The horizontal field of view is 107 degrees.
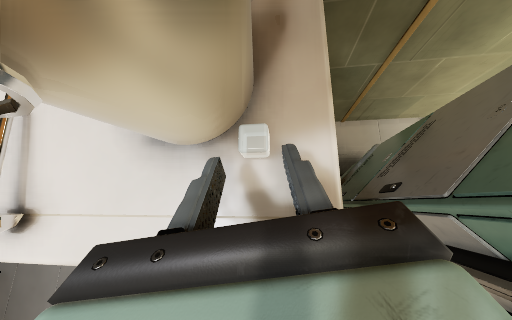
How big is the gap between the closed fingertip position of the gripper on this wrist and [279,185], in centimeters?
4.8

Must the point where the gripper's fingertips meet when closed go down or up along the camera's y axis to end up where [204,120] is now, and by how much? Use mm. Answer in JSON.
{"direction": "up", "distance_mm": 34}

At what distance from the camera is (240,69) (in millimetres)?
142

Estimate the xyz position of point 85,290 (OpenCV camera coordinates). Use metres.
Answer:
(-0.050, 0.038, 0.055)

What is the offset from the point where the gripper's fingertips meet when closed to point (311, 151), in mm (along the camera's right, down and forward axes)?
(58, -10, 35)

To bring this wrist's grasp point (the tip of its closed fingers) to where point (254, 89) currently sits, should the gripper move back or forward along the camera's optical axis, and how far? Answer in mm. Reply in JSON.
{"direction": "forward", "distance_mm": 59}

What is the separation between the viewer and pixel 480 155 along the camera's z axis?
0.743 feet

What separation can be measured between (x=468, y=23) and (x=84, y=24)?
79.4 cm

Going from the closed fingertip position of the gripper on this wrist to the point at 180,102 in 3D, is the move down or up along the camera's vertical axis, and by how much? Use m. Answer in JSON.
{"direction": "up", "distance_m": 0.037}

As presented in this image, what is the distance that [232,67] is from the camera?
129mm

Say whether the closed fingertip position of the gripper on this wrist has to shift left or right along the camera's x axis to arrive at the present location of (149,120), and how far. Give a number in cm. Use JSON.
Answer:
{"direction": "left", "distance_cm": 6.8}

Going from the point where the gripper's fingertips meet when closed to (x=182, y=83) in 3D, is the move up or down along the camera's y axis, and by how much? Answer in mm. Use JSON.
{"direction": "up", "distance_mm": 43}

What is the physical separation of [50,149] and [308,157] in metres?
0.306

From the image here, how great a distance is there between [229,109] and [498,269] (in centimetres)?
31.8

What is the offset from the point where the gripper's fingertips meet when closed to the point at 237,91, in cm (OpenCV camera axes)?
(-1.3, -5.9, 0.6)

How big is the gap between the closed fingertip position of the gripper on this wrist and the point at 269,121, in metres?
0.066

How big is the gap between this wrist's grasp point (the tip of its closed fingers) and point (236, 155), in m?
0.049

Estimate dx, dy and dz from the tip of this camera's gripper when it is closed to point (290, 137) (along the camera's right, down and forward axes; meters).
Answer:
(0.038, -0.024, 0.041)

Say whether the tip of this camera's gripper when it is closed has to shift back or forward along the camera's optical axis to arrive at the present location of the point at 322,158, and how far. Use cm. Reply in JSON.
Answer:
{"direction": "forward", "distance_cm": 3.2}

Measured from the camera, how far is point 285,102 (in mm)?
203
